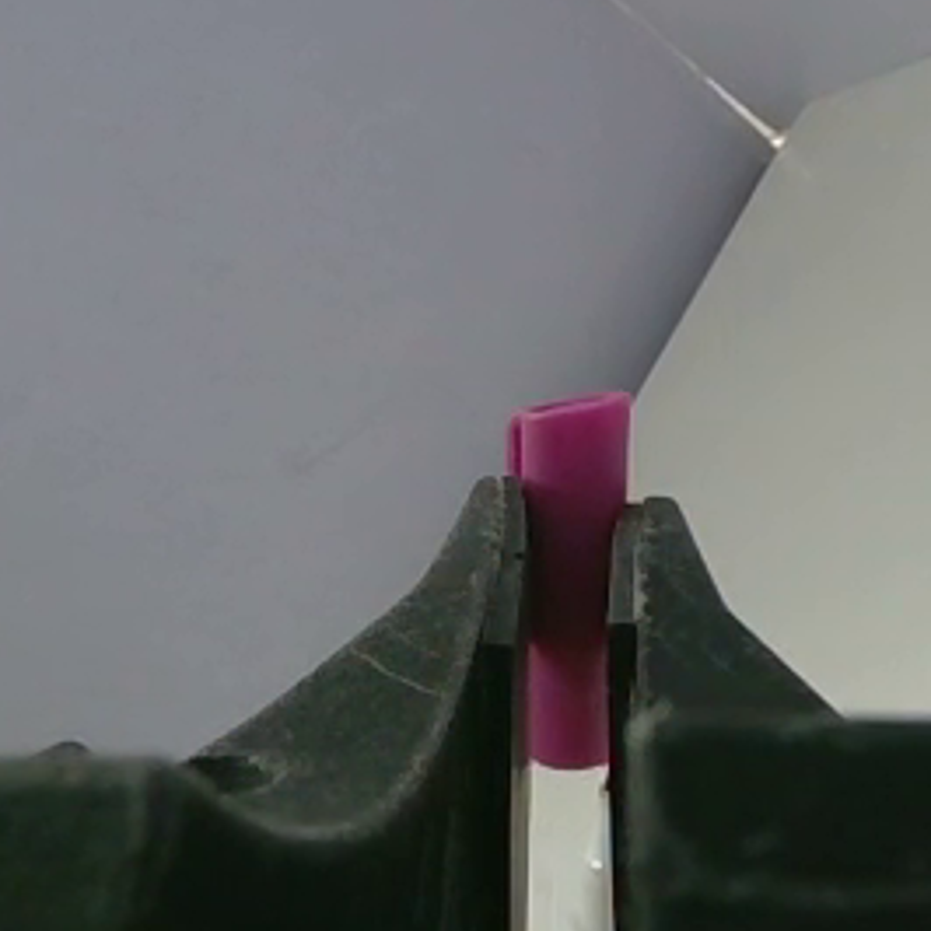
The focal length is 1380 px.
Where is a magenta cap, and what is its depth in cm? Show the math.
Position in the image: (565, 449)
Edges: (555, 764), (571, 400)
Span in pixels = √((571 - 555)² + (764 - 400)²) = 364 px
Actual span ≈ 3.6 cm
Depth = focal length × actual span / span in pixels = 1380 × 3.6 / 364 = 13.6 cm
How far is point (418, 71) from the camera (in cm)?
88.4
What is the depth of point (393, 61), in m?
0.876
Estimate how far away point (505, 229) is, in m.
0.907
